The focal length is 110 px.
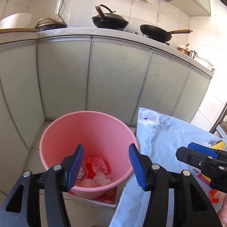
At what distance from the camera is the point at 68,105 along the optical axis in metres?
0.803

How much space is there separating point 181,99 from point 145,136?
32.71 inches

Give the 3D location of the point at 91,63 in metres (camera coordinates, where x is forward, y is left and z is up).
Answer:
(0.640, 0.138, 0.326)

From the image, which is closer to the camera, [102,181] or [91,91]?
[102,181]

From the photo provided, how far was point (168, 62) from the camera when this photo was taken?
0.667 meters

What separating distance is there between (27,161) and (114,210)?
63.7 cm

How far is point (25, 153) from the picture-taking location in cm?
50.0

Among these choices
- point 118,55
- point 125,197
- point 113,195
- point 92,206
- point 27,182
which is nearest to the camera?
point 27,182

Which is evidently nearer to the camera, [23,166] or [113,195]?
[113,195]

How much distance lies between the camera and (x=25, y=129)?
517mm

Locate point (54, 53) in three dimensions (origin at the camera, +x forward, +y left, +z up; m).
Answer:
(0.553, 0.378, 0.401)

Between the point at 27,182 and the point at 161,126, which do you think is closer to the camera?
the point at 27,182

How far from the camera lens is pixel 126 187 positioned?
16.5cm

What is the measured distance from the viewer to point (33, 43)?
438 millimetres

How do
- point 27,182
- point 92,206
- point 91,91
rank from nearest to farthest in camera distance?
point 27,182
point 92,206
point 91,91

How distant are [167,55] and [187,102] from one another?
20.57 inches

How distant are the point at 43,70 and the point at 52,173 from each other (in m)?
0.782

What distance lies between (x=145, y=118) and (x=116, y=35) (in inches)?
20.83

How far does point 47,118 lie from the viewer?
0.848 metres

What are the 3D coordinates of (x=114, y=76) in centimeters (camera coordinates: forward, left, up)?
(71.1, -1.1, 25.3)

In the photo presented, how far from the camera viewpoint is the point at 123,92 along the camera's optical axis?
0.789m

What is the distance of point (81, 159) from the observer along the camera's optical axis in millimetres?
98

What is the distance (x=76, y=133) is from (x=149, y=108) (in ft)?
2.389
